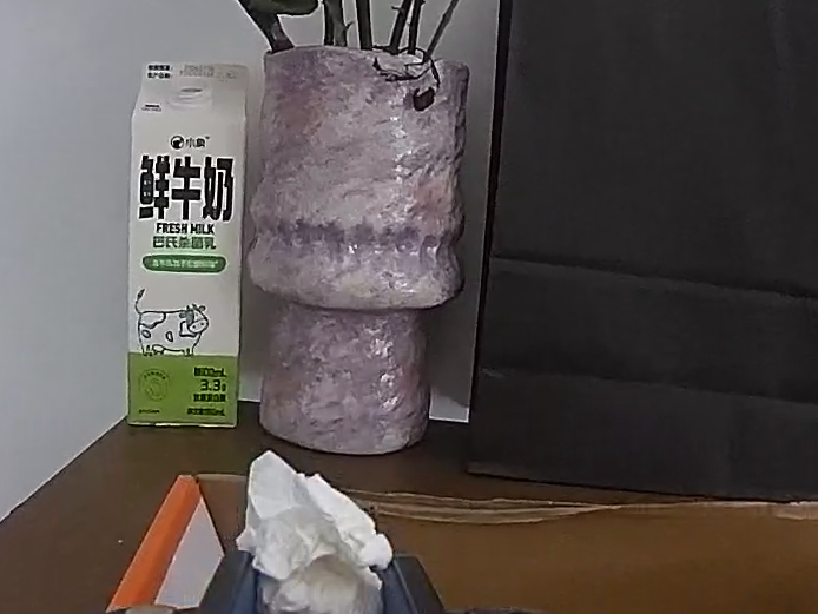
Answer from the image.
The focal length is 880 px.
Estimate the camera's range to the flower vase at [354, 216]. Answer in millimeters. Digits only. 488
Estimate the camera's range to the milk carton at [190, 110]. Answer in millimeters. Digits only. 524
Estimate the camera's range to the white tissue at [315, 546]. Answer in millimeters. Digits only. 139
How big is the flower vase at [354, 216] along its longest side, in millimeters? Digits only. 240
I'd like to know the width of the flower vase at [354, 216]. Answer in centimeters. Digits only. 12.3
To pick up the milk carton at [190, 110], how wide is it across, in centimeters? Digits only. 6.9
